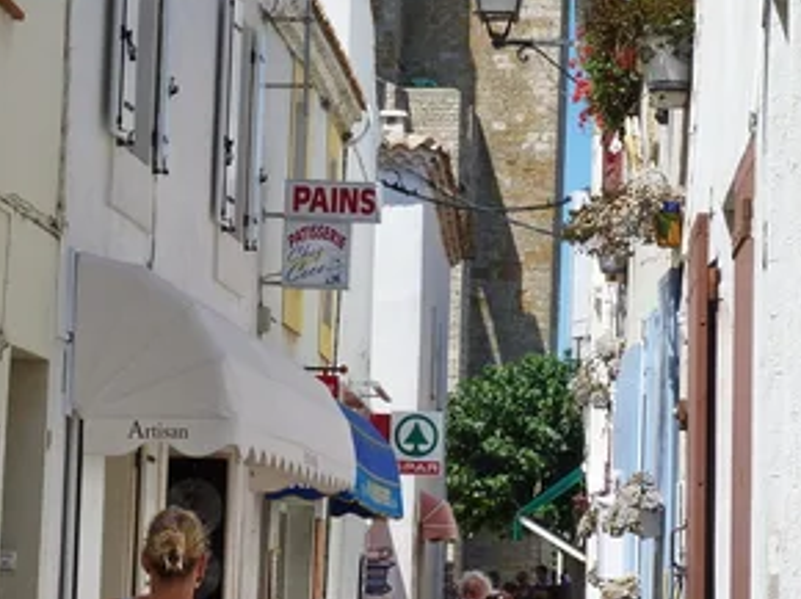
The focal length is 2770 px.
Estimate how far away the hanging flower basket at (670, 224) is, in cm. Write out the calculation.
Endpoints: (669, 198), (669, 249)
Actual size ≈ 20.4 cm
Size in the image = 249 - 198 = 51 px
Depth = focal length × actual size / size in the image = 2770 × 20.4 / 51 = 1108.0 cm
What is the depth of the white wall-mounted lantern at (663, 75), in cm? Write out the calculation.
Endpoints: (665, 40), (665, 111)
Actual size ≈ 27.0 cm
Size in the image = 111 - 40 = 71 px
Depth = focal length × actual size / size in the image = 2770 × 27.0 / 71 = 1053.4 cm
